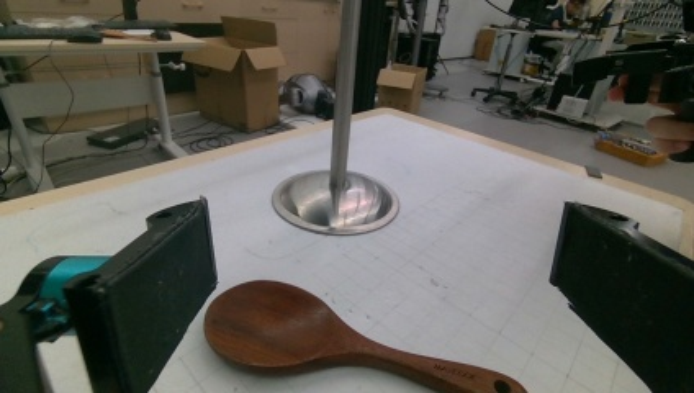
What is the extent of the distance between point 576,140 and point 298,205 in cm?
310.7

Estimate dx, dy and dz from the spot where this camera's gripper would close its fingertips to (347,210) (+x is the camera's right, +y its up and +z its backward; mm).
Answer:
(-9, -8, -280)

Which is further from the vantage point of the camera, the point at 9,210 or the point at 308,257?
the point at 9,210

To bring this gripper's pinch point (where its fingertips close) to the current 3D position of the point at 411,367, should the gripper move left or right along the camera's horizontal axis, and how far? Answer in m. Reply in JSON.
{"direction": "right", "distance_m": 0.031}

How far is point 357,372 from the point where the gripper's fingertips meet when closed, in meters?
0.160

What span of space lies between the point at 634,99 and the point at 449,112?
301.1 cm

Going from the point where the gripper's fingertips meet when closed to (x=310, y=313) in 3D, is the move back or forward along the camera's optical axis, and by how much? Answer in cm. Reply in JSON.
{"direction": "forward", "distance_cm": 14.1}

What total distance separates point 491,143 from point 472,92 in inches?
143.03

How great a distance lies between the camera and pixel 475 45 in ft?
17.697

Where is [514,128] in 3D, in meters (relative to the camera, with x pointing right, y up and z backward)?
(1.396, 0.566, -2.948)

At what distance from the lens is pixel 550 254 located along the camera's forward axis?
0.362 m

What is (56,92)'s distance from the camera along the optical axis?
60.78 inches

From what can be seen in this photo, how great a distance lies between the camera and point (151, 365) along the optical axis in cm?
6.0

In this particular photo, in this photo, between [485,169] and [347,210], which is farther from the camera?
[485,169]

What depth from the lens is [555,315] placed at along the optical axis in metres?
0.288

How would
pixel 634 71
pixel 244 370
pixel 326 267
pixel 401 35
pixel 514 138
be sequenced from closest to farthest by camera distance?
pixel 244 370
pixel 326 267
pixel 634 71
pixel 514 138
pixel 401 35

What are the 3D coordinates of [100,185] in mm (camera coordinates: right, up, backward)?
(-286, 12, -409)

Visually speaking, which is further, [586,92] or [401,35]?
[401,35]

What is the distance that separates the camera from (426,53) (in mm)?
3956

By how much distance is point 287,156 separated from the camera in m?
0.525

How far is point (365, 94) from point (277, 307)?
130.2 cm

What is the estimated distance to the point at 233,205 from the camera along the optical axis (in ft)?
1.296

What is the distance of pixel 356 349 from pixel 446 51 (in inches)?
211.36

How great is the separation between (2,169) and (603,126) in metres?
4.048

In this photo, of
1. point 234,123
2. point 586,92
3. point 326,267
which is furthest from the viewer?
point 586,92

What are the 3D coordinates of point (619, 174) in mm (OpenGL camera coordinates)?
(1747, 142, -2259)

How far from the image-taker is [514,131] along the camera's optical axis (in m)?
2.888
